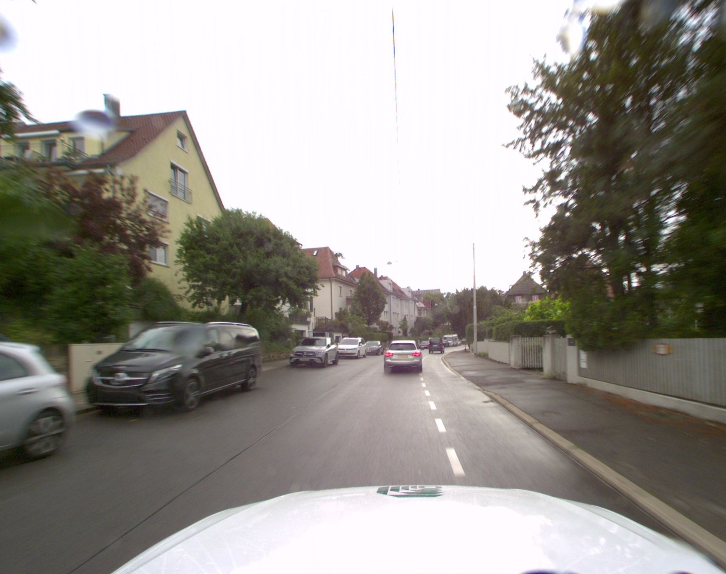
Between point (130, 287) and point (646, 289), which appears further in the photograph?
point (130, 287)

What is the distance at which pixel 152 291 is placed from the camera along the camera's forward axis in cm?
1915

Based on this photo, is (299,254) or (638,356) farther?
(299,254)

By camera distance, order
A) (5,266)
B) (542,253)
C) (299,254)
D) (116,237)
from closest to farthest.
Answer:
(542,253) < (5,266) < (116,237) < (299,254)

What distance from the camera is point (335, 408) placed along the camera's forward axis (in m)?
8.24

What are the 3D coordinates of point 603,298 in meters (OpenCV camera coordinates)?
(5.18, 0.23, 8.10)

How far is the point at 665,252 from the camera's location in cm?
649

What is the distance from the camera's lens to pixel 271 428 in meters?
6.49

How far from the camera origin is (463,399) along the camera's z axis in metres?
8.72

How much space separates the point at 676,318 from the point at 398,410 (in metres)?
5.60

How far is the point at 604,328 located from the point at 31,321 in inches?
573

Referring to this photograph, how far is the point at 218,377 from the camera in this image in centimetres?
984

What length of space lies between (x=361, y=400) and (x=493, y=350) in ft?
58.7

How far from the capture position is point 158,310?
18.9 meters

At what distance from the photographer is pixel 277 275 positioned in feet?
74.2

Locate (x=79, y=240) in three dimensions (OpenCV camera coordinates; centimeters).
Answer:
(-897, -136, 1408)

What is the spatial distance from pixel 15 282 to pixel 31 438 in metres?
9.30

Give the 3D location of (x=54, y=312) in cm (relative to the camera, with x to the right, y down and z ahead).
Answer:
(-991, 91, 1407)

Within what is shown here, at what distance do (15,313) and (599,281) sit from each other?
1546 cm

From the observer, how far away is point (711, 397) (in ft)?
17.8

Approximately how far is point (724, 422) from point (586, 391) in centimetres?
331

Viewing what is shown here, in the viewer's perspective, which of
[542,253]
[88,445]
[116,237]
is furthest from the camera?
[116,237]

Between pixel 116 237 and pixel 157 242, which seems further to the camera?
pixel 157 242
